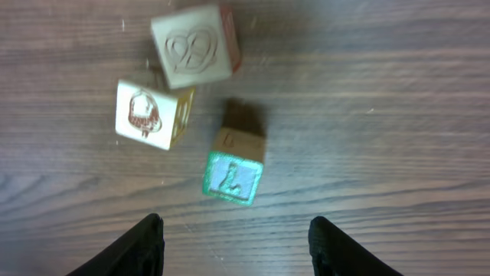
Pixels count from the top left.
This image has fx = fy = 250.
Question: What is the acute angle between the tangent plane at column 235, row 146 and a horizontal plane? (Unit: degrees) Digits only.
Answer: 89

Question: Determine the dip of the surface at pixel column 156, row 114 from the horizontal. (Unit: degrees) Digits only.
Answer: 1

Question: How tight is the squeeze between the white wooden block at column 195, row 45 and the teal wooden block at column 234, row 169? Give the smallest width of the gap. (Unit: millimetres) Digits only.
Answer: 33

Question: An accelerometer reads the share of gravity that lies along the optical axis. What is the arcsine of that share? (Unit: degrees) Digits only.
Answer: 63

